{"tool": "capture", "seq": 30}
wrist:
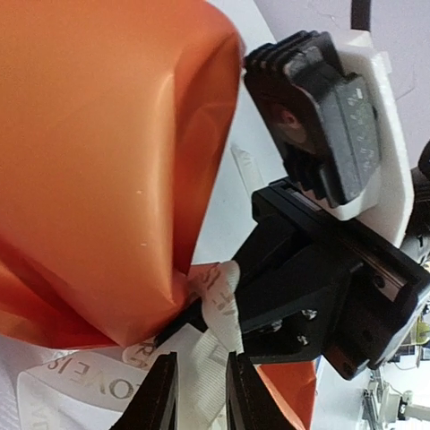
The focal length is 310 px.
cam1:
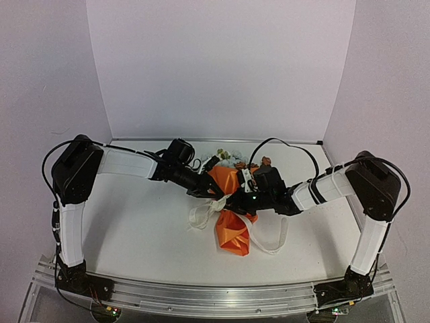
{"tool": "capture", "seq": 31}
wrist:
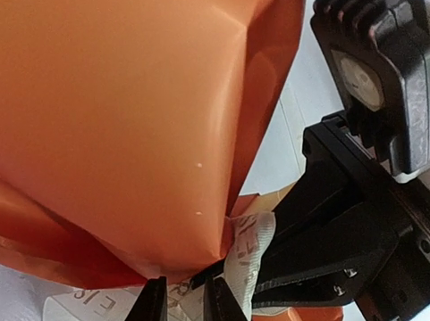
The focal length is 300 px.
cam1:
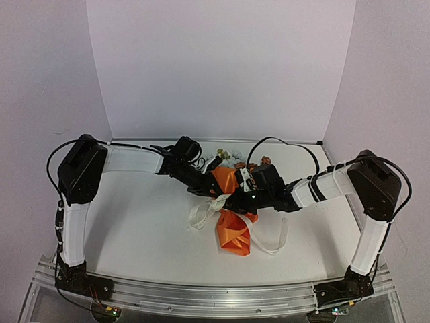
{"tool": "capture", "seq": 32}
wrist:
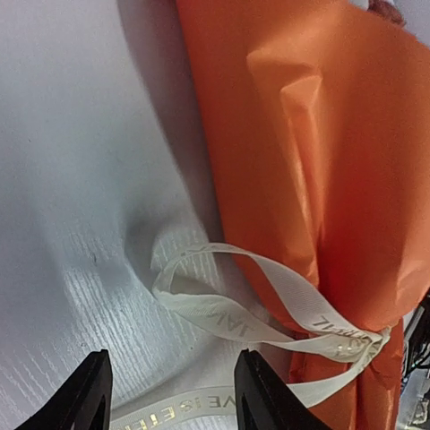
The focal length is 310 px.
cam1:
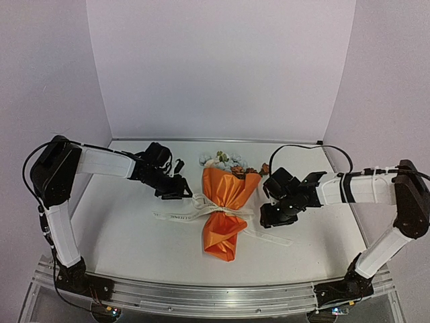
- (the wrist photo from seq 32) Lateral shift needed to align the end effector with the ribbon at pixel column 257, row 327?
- Right 0.041 metres.
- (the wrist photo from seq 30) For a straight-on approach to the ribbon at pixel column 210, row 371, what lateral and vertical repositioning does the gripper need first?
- Right 0.001 metres / down 0.005 metres.
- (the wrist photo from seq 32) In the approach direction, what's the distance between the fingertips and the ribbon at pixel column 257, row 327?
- 0.045 metres.
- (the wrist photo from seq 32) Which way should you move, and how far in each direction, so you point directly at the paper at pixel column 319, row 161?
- Right 0.056 metres / up 0.056 metres.
